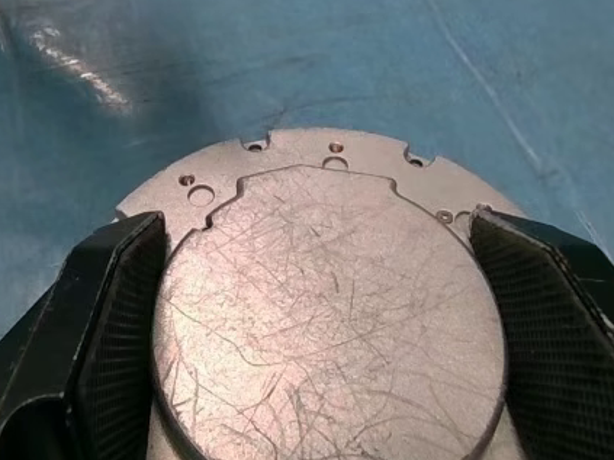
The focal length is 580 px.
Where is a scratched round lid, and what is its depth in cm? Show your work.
Pixel: (328, 343)
Edges: (154, 327), (501, 327)
Apparent size = 501 - 154 = 347 px
Actual size: about 5.0 cm
Depth = focal length * actual size / apparent size = 580 * 5.0 / 347 = 8.4 cm
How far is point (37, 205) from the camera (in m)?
0.150
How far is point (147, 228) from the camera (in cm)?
9.1
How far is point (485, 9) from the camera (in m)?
0.212
